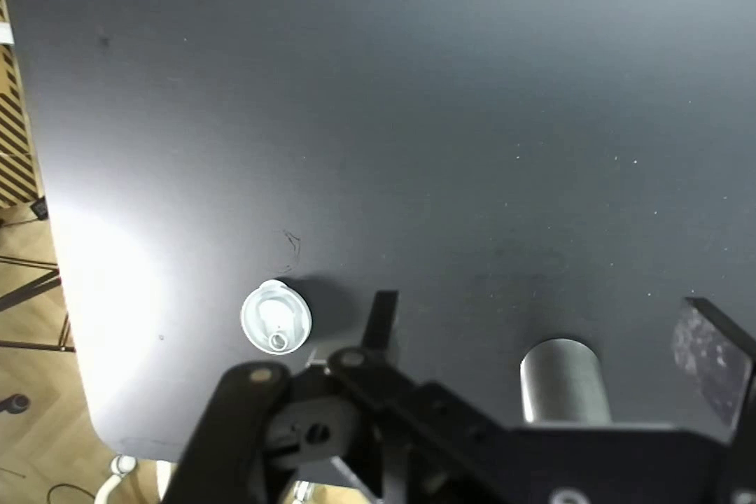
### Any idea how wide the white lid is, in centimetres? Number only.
8.9

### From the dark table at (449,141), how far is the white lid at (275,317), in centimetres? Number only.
29.9

